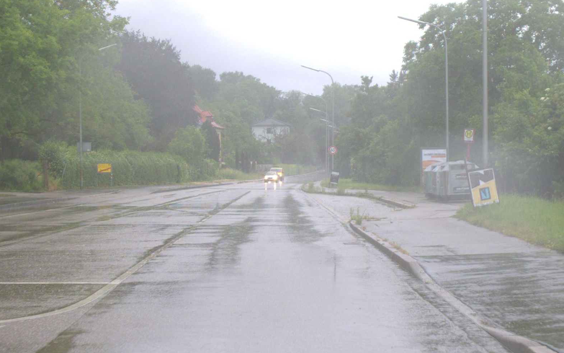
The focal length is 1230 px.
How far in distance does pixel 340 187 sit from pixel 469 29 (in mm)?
13322

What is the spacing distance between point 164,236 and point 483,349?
50.0ft

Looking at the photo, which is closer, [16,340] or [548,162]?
[16,340]

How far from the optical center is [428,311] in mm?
12548

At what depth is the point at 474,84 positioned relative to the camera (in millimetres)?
70472

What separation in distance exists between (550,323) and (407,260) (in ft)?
25.8

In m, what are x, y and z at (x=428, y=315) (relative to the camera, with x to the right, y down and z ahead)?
(1.49, 1.40, 12.54)

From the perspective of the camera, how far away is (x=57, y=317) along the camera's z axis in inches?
453

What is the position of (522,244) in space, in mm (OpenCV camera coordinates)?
(3824, 1073, 19606)

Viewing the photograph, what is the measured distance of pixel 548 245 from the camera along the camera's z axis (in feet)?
63.2

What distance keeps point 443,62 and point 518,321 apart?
195ft

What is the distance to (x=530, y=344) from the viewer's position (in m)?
9.61

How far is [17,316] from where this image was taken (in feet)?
37.1

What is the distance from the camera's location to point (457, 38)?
74.7m

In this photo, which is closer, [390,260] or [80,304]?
[80,304]

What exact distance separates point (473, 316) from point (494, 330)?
1.13 meters

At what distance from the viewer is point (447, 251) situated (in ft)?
61.8

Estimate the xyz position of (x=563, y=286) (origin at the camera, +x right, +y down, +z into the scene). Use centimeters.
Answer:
(312, 122, 1371)

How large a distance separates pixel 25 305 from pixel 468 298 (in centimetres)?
504

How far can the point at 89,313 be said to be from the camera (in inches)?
468

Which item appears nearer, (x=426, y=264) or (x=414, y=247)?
(x=426, y=264)

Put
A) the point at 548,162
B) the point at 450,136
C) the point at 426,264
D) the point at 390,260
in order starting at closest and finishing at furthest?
the point at 426,264, the point at 390,260, the point at 548,162, the point at 450,136

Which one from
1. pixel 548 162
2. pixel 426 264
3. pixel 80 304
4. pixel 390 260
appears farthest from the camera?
pixel 548 162
